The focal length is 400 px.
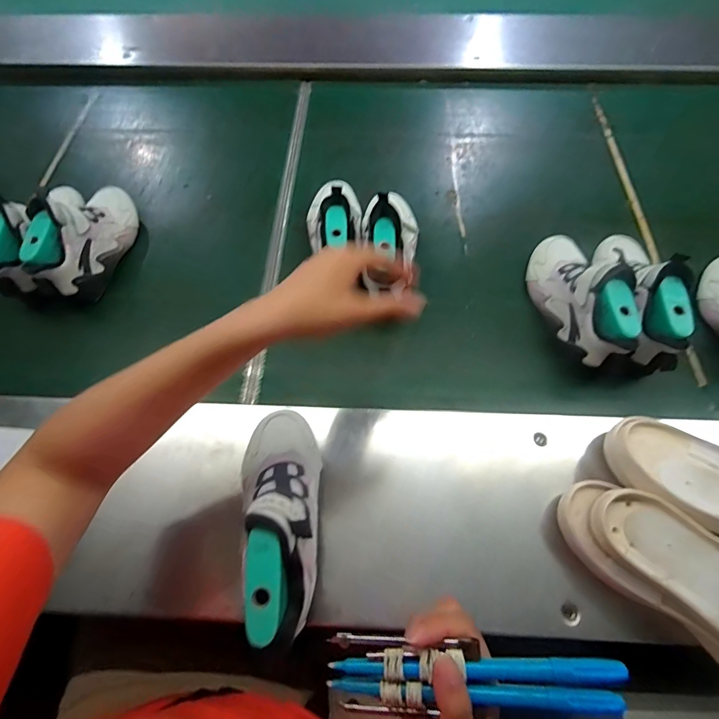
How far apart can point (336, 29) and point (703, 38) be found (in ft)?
2.57

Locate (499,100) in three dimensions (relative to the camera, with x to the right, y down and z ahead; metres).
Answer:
(0.296, -0.550, 0.856)

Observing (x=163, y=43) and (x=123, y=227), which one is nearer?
(x=123, y=227)

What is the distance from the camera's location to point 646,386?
0.56m

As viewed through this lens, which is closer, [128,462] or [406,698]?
[406,698]

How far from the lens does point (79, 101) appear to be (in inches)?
34.71

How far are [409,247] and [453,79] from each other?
55.7cm

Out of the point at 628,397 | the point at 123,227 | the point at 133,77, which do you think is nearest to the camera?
the point at 628,397

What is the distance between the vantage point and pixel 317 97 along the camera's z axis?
876 mm

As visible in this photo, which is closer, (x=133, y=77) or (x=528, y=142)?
(x=528, y=142)

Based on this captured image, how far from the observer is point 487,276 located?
2.090 ft

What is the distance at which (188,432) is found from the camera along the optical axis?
512 mm

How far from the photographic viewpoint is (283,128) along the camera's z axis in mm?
827

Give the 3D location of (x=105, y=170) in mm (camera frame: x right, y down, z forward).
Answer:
(-490, -364, 779)

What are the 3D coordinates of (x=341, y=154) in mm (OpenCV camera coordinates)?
(-35, -396, 782)

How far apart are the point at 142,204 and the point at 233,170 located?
0.575 feet

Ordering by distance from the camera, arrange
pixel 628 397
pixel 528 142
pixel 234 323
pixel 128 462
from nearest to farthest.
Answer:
pixel 234 323 → pixel 128 462 → pixel 628 397 → pixel 528 142

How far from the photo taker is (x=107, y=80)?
0.93 metres

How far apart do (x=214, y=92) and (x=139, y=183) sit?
1.020ft

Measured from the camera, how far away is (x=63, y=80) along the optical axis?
2.997 ft

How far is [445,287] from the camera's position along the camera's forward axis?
632 mm

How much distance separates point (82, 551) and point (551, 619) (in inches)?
19.70

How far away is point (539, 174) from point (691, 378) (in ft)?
1.42
